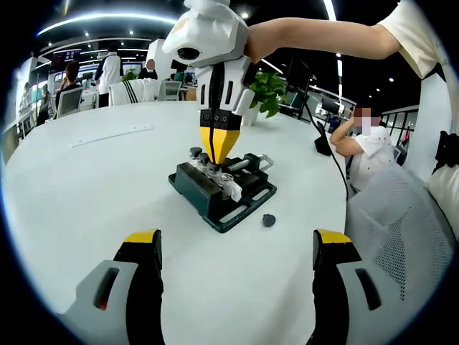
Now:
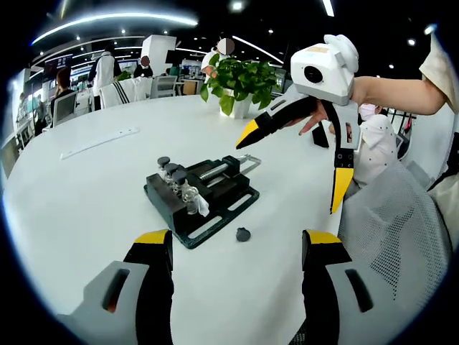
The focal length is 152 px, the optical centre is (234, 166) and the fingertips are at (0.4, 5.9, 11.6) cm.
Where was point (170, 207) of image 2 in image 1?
[207, 190]
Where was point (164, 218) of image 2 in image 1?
[193, 204]
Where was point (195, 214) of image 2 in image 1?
[227, 200]
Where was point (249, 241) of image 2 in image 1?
[274, 227]
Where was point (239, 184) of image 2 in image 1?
[260, 178]
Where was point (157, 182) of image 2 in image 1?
[189, 170]
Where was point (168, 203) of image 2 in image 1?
[204, 186]
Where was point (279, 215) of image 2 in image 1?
[295, 208]
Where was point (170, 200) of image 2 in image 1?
[206, 185]
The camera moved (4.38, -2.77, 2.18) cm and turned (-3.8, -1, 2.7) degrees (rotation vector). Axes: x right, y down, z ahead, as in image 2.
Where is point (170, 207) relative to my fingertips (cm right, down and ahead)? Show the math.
Match in image 1: (207, 190)
Lens distortion: too large to triangulate
Depth ≈ 15.5 cm
Right of the camera ≈ -7.2 cm
Down from the camera ≈ 4.6 cm
From the fingertips = (right, down, depth) - fingertips = (-7.2, 4.6, 15.5) - (0.4, 5.9, 11.6) = (-7.6, -1.3, 3.9) cm
Between the fingers? no
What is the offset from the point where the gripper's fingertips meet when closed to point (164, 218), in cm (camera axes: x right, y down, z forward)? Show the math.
Match in image 1: (193, 204)
Lens distortion: too large to triangulate
Depth ≈ 17.6 cm
Right of the camera ≈ -9.2 cm
Down from the camera ≈ 6.8 cm
From the fingertips = (right, down, depth) - fingertips = (-9.2, 6.8, 17.6) - (0.4, 5.9, 11.6) = (-9.6, 0.9, 6.0) cm
Between the fingers? no
